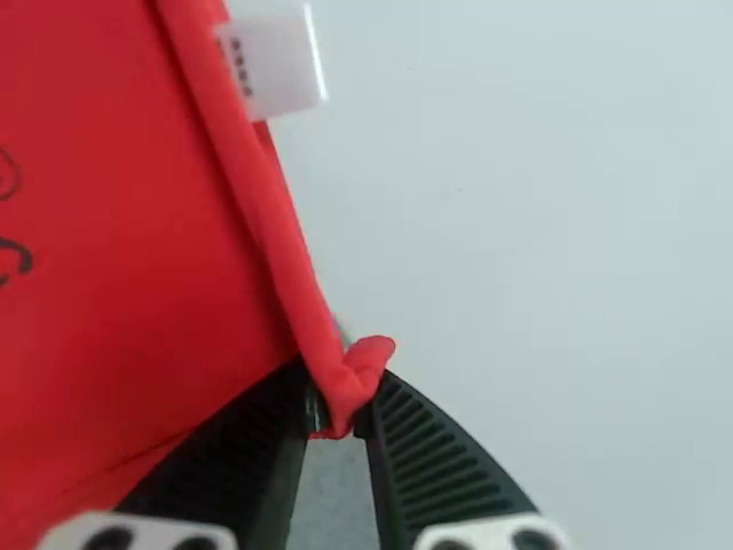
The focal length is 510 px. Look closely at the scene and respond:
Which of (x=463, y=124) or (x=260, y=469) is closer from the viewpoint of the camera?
(x=260, y=469)

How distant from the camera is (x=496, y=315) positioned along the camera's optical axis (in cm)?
35.3

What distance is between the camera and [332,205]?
14.27 inches

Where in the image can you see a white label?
[270,64]

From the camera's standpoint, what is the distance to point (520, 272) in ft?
1.14

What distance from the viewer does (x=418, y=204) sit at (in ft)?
1.15

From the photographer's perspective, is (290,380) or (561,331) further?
(561,331)

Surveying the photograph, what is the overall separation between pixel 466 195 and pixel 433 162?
3.1cm

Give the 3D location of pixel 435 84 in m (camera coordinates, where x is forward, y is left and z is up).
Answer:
(0.314, -0.035, 0.116)

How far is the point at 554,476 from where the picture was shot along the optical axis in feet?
1.20

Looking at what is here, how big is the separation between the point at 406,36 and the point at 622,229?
177 millimetres

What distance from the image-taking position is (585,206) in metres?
0.32

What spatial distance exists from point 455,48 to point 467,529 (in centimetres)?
28.9

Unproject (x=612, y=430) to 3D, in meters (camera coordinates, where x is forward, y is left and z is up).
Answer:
(0.353, -0.160, -0.105)

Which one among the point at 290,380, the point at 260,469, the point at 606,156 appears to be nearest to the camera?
the point at 260,469

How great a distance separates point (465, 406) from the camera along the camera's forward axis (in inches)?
14.47

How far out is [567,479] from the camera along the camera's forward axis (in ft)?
1.20
